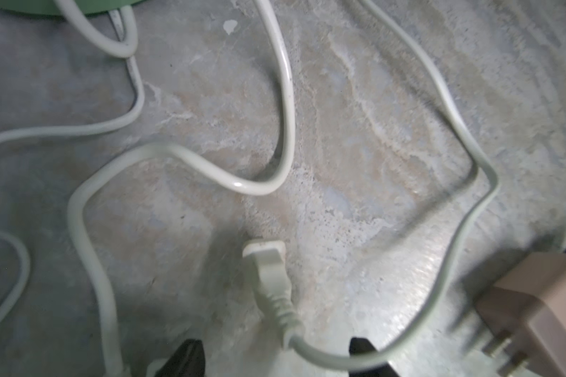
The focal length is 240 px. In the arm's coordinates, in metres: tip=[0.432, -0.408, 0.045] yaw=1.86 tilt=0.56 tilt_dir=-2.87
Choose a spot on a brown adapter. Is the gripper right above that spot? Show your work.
Brown adapter: pixel (548, 311)
Spot straight below the gripper: (276, 320)
Error right in the picture ≈ 0.125 m
Error up in the picture ≈ 0.010 m
Picture right, in the arm's axes = (cos(yaw), sin(yaw)) = (cos(1.86), sin(1.86)) = (-0.285, 0.958)
Picture up, in the arm's axes = (-sin(yaw), cos(yaw)) = (-0.958, -0.285)
Move = error right × picture right + error up × picture up = 0.125 × (-0.285, 0.958) + 0.010 × (-0.958, -0.285) = (-0.045, 0.117) m
New position = tip + move = (0.432, -0.408) + (-0.045, 0.117) = (0.387, -0.291) m
Length of the move = √((-0.045)² + 0.117²) = 0.125 m
Lined up (within 0.02 m)? 0.125 ≥ 0.02, so no
